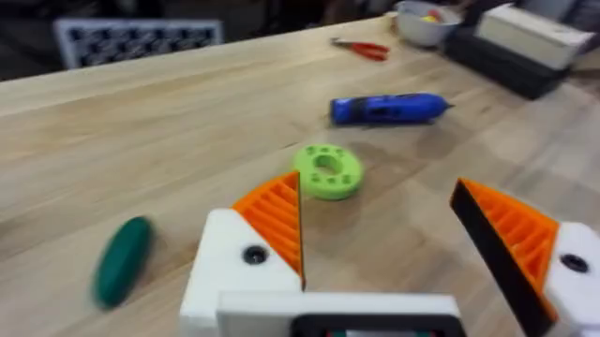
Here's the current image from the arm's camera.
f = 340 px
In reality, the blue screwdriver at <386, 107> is 0.048 m wide.
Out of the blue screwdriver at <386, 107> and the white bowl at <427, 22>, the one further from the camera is the white bowl.
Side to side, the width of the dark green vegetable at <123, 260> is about 0.036 m.
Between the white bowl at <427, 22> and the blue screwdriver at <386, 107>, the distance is 0.368 m.
